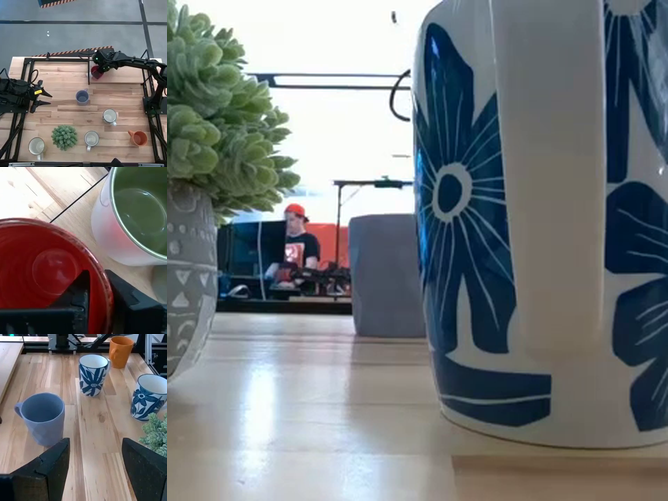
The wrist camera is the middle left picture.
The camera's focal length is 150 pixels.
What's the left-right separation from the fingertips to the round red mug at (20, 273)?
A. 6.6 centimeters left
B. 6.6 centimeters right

A. 6.6 centimeters left

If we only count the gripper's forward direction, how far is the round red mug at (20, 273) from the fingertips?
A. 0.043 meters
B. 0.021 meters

B. 0.021 meters

